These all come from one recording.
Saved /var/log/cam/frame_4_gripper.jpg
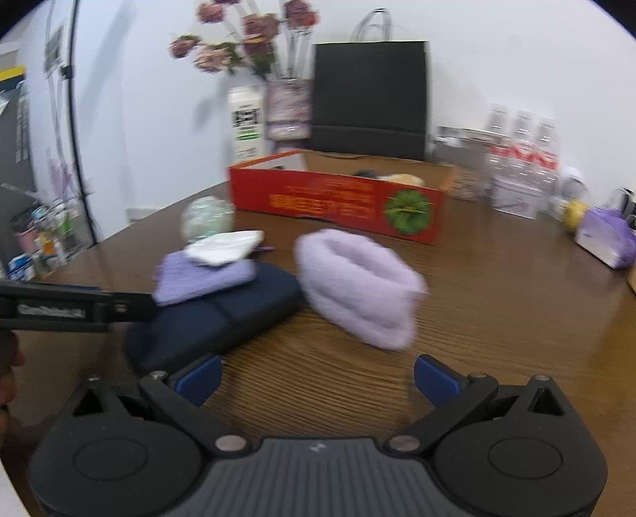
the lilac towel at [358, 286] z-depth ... 7 inches
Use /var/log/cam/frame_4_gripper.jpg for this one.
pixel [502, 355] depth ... 7 inches
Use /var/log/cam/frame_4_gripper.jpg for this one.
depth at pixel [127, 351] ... 6 inches
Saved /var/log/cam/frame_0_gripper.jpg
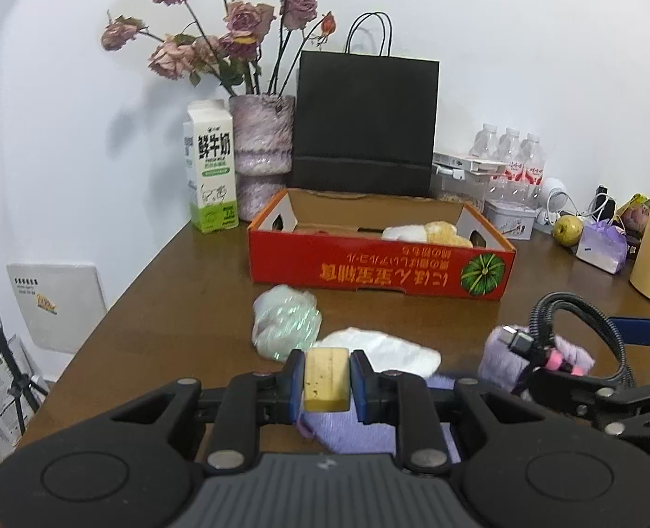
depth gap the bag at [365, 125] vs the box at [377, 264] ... 7 inches
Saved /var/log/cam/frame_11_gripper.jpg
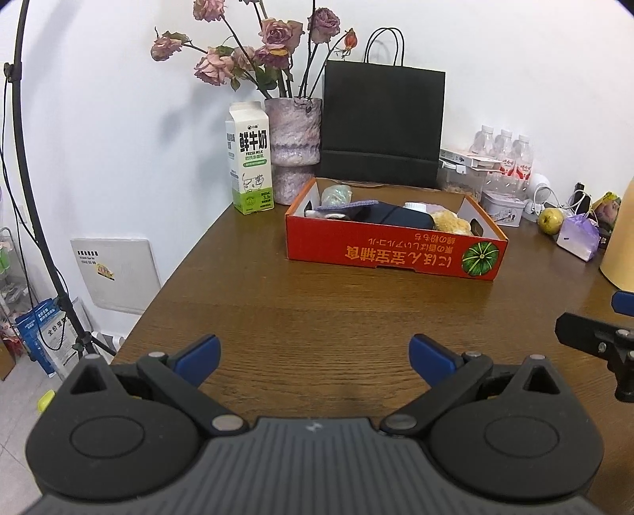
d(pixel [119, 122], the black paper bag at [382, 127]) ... 29 inches
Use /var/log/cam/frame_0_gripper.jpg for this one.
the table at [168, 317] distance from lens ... 14 inches
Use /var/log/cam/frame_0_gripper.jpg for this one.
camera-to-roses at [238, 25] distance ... 16 inches
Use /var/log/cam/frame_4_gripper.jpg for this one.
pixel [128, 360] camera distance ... 6 inches
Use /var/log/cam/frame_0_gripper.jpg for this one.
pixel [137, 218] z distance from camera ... 29 inches
